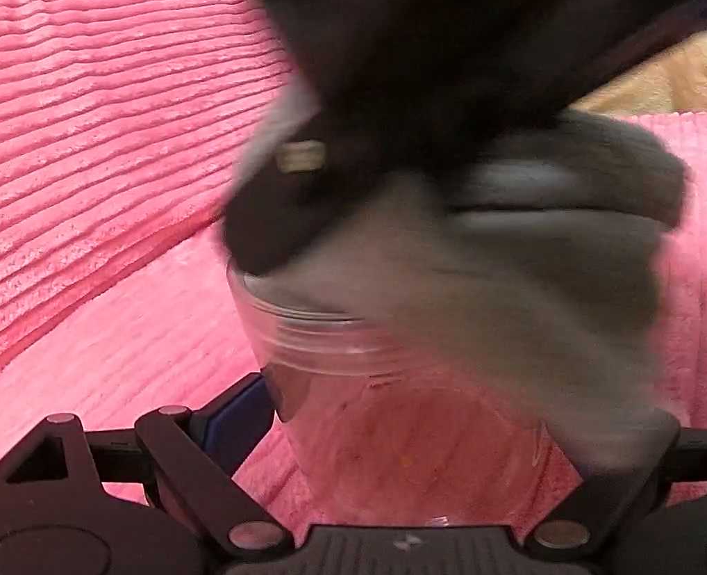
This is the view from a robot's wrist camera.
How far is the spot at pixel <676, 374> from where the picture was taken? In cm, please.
It's roughly 17.6 cm from the lens.

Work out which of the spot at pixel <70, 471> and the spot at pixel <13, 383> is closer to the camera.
The spot at pixel <70, 471> is in front.

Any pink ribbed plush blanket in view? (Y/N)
Y

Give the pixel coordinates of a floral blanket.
I don't see any floral blanket in this image.

